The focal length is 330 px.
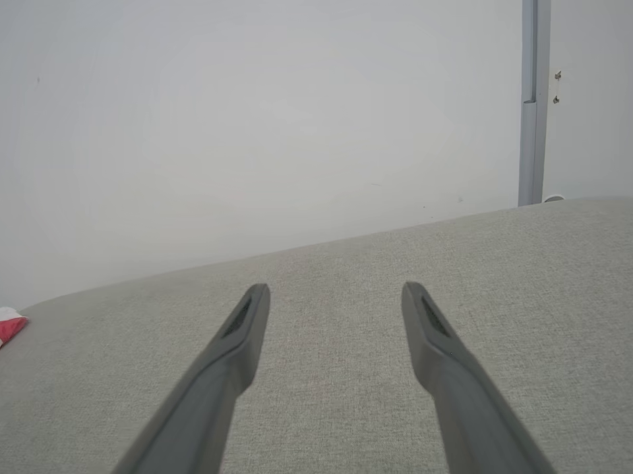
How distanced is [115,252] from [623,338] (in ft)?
2.61

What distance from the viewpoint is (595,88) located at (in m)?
0.55

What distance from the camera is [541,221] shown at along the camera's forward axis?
386mm

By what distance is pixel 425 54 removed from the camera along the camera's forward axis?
498mm

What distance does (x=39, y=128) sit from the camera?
583 mm

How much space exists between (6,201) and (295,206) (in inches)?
22.77

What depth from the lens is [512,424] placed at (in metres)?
0.06

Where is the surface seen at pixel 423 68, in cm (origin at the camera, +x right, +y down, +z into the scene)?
(16.8, -26.6, 50.6)

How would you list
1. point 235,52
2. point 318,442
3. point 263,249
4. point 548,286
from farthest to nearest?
1. point 263,249
2. point 235,52
3. point 548,286
4. point 318,442

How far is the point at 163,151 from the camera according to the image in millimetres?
590

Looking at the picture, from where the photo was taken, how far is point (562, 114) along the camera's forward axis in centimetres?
57.0

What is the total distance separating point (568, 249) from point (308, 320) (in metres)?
0.28

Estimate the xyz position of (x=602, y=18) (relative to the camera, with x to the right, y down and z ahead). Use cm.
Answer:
(46.8, -36.0, 49.7)

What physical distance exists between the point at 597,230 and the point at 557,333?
18.0 centimetres

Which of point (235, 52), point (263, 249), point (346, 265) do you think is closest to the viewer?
point (346, 265)

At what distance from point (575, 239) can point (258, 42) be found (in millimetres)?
506

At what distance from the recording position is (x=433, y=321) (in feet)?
0.29

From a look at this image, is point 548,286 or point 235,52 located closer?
point 548,286

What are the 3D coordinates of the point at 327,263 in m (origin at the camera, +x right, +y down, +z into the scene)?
(0.014, 0.034, 0.410)

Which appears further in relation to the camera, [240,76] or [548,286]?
[240,76]

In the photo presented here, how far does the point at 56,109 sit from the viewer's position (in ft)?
1.86

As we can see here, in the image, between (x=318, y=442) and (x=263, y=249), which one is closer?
(x=318, y=442)

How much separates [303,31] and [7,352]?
0.64 meters
